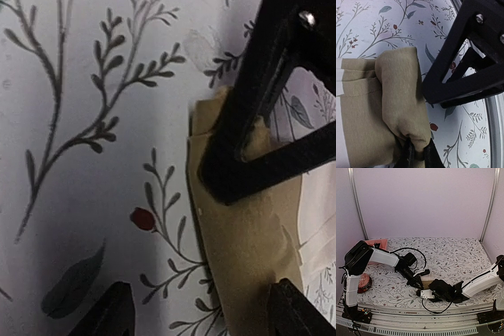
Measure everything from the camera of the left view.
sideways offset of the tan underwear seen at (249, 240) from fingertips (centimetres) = 1.7 to the right
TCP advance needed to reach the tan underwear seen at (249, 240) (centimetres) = 1.5
